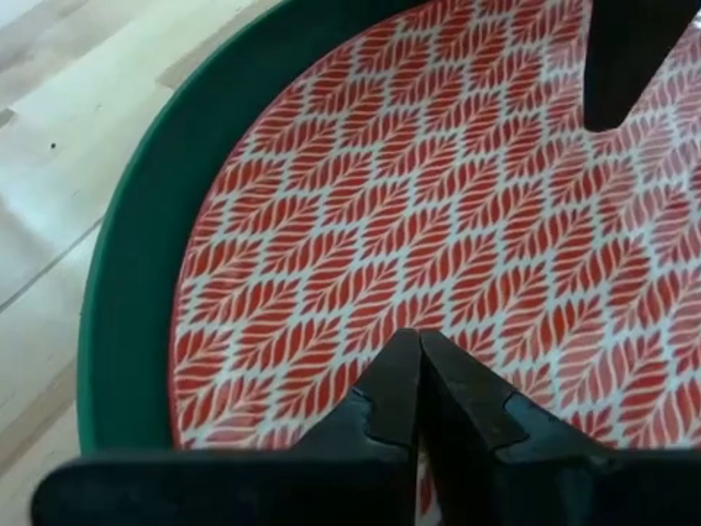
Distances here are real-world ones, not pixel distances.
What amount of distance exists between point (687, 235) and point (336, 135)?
0.102 metres

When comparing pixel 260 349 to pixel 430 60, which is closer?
pixel 260 349

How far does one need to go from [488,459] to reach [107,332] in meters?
0.094

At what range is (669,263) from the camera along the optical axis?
0.115m

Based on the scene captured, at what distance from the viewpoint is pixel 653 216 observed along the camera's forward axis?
12.1cm

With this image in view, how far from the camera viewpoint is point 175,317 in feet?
0.421

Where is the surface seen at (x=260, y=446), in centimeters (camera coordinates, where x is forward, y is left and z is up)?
(11.1, 2.1, -4.3)

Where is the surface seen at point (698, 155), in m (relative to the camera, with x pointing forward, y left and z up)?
(0.127, -0.098, 0.030)

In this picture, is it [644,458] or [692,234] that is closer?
[644,458]

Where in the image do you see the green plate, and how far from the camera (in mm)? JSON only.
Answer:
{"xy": [126, 292], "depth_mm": 122}

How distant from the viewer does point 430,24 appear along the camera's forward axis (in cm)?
15.7

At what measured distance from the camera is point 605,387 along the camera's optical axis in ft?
0.342

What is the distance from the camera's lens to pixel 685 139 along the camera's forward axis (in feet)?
0.424

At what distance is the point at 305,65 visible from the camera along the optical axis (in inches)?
6.15

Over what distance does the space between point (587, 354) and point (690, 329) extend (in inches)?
1.00

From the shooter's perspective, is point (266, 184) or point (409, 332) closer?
point (409, 332)

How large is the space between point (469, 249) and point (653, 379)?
5.3 centimetres

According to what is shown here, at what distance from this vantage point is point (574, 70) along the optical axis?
0.145m
